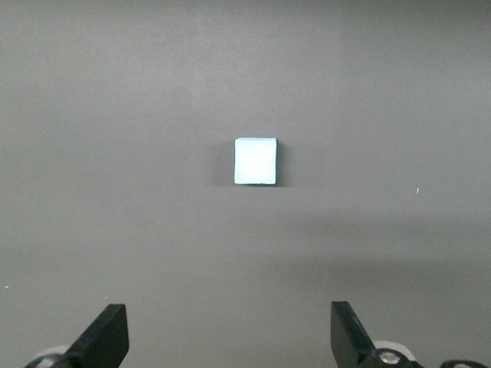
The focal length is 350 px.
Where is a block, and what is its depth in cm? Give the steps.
Location: (256, 153)
Edges: (255, 183), (256, 138)
Span in pixels = sqrt((256 - 255)^2 + (183 - 138)^2) = 45 px
Actual span ≈ 6.6 cm
Depth = focal length * actual span / span in pixels = 350 * 6.6 / 45 = 51.3 cm
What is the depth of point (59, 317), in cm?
62.7
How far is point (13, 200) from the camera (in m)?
0.593
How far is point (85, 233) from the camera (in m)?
0.593
